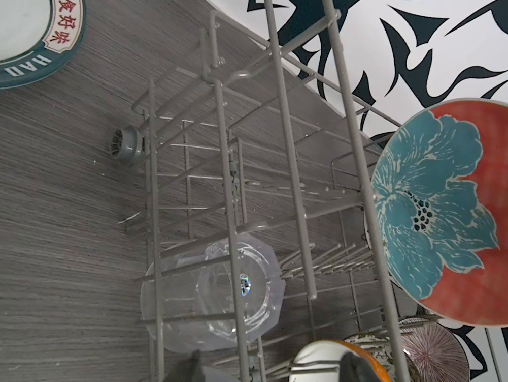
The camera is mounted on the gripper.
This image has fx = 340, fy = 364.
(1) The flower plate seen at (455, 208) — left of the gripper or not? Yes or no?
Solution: no
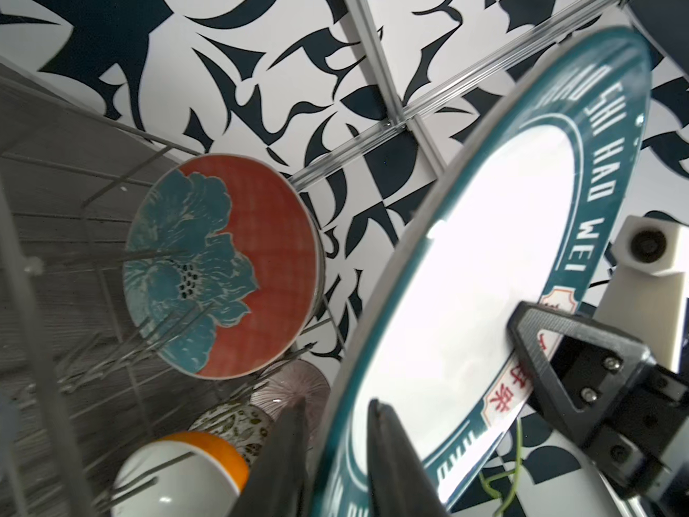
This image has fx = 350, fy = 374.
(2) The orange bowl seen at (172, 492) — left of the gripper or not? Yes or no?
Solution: yes
